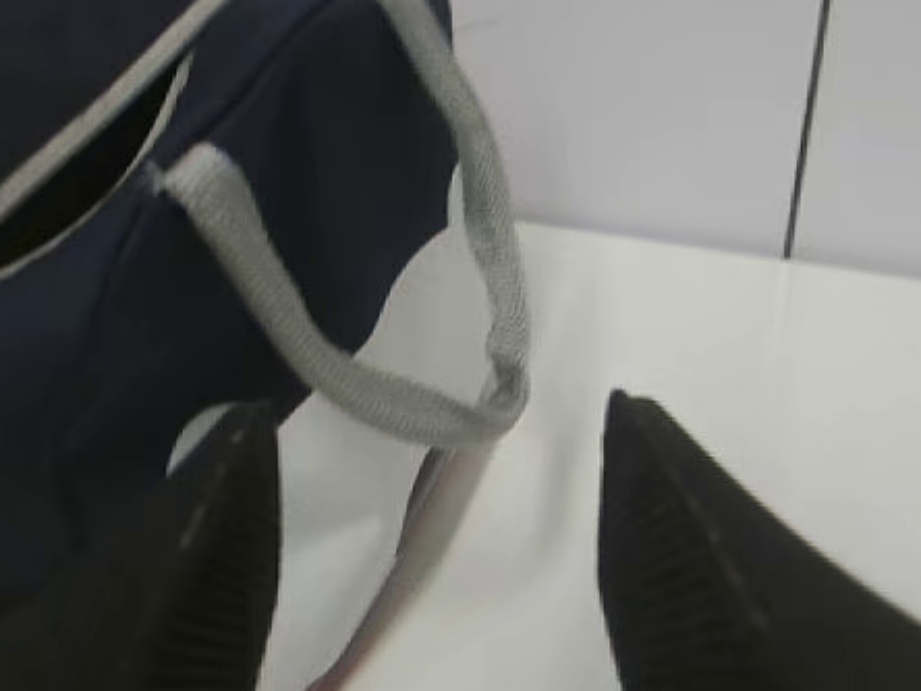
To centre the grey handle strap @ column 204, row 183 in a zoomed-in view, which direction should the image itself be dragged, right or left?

right

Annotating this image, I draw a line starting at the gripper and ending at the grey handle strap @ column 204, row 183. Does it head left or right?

left

